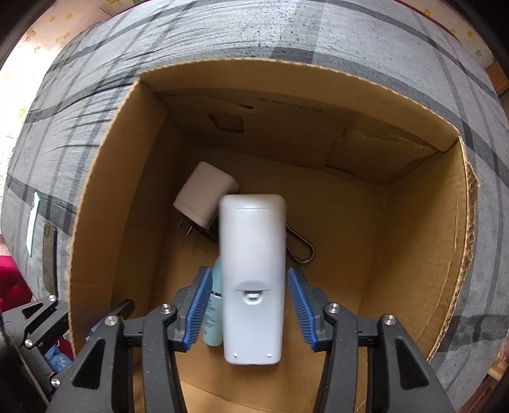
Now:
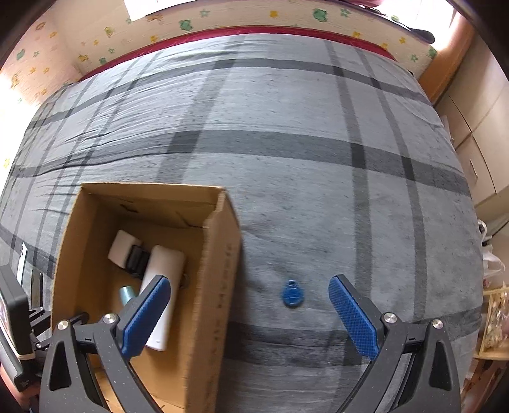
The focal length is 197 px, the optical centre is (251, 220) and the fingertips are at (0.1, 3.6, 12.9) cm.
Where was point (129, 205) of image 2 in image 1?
[230, 115]
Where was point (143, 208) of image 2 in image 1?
[258, 123]
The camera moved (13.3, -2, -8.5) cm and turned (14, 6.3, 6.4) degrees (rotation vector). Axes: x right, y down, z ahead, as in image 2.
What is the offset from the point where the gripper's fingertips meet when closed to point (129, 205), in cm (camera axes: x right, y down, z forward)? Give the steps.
Match in image 1: (230, 115)
Lens distortion: too large to triangulate
Depth: about 22.7 cm
Right of the camera: about -16.3 cm
Down from the camera: about -1.9 cm
From the fingertips = (right, down, depth) - fingertips = (-16.3, -1.9, 22.7) - (0.1, 3.6, 12.9) = (-16.4, -5.5, 9.8) cm
Between the fingers? no
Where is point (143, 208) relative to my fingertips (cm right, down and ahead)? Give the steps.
Match in image 1: (258, 123)
Lens distortion: too large to triangulate
Depth: about 22.7 cm
Right of the camera: about -14.0 cm
Down from the camera: about -1.5 cm
From the fingertips = (right, down, depth) - fingertips = (-14.0, -1.5, 22.7) - (0.1, 3.6, 12.9) = (-14.1, -5.1, 9.8) cm
Between the fingers? no
